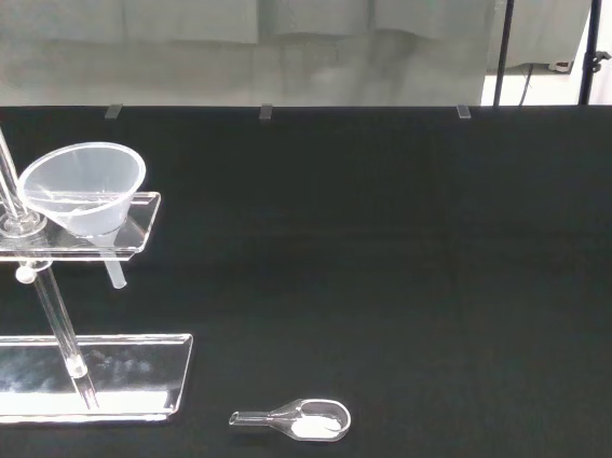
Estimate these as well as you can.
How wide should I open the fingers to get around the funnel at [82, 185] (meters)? 0.080m
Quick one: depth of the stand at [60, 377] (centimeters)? 62.7cm
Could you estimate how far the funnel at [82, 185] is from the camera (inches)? 20.3in
